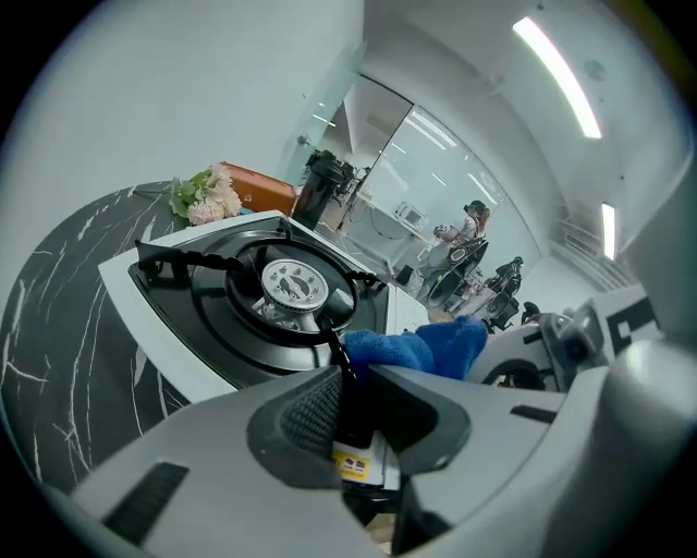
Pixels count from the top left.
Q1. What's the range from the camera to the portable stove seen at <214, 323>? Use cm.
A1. 8.6cm from the camera.

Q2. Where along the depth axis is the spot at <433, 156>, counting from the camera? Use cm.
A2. Looks like 194.5cm.

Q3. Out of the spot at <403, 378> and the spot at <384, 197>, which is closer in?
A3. Should be the spot at <403, 378>.

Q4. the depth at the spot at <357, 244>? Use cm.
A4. 249.0cm.

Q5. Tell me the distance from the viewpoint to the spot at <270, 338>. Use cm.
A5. I'd estimate 10.1cm.

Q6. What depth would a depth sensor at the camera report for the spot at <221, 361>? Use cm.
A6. Depth: 7.4cm.

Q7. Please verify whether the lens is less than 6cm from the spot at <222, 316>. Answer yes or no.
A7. no

